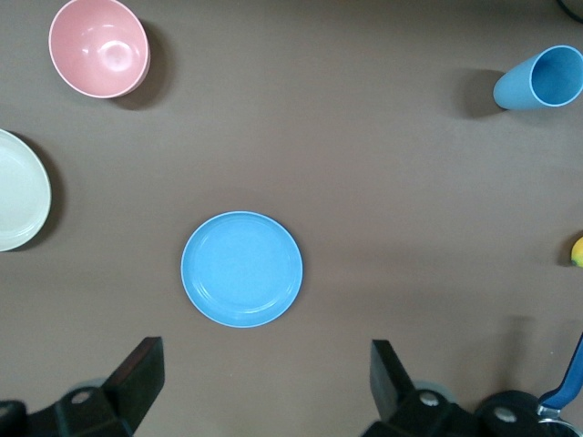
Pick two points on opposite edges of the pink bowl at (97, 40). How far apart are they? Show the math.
Real size: about 13.2 cm
Edge pixels: (49, 49), (148, 49)
Size in pixels = 148 - 49 = 99 px
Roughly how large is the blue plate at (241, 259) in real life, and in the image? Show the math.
Real size: about 19.9 cm
Edge pixels: (181, 269), (301, 269)
Size in pixels = 301 - 181 = 120 px
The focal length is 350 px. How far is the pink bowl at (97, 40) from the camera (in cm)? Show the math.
Depth = focal length * real size / size in pixels = 350 * 13.2 / 99 = 46.7 cm
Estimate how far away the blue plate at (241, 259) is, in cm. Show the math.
Depth = focal length * real size / size in pixels = 350 * 19.9 / 120 = 58.0 cm
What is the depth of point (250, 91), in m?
0.55
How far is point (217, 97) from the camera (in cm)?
55.4
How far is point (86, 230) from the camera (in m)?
0.58
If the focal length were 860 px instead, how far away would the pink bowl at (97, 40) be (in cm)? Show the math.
Depth = focal length * real size / size in pixels = 860 * 13.2 / 99 = 114.7 cm
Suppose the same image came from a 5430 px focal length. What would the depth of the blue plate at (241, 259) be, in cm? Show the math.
Depth = focal length * real size / size in pixels = 5430 * 19.9 / 120 = 900.5 cm
